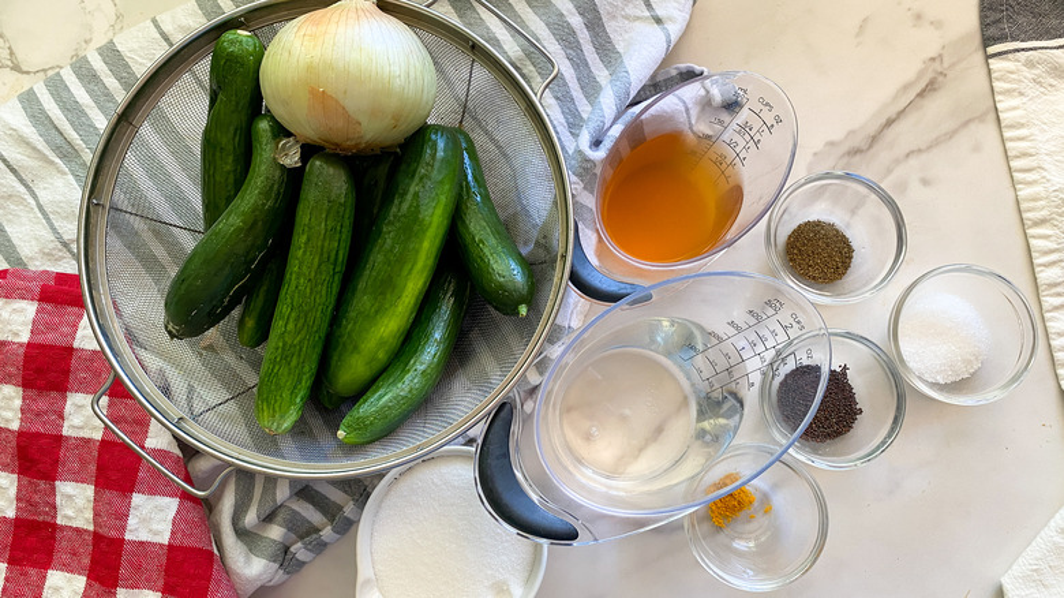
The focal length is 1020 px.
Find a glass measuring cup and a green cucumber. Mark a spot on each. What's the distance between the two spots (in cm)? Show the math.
Glass measuring cup: at (647, 408), depth ~ 46.6 cm
Green cucumber: at (307, 292), depth ~ 44.3 cm
Difference across the image ~ 16.0 cm
Depth difference = 46.6 - 44.3 = 2.3 cm
Straight-line distance = sqrt(difference across the image**2 + depth difference**2) = sqrt(16.0**2 + 2.3**2) = 16.2 cm
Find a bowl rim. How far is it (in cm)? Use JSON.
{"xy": [1021, 314], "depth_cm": 52.5}
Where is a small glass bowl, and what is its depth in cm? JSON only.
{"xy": [963, 335], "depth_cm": 52.9}
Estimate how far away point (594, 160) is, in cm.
50.4
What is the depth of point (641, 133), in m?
0.495
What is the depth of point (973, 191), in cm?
53.4
